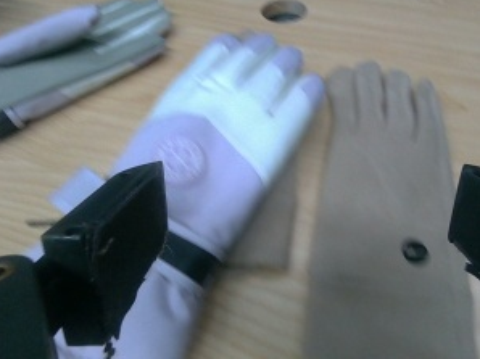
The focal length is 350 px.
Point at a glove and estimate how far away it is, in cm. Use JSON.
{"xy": [16, 78], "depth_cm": 28.4}
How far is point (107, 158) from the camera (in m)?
0.267
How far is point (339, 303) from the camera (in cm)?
18.6
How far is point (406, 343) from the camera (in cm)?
17.3
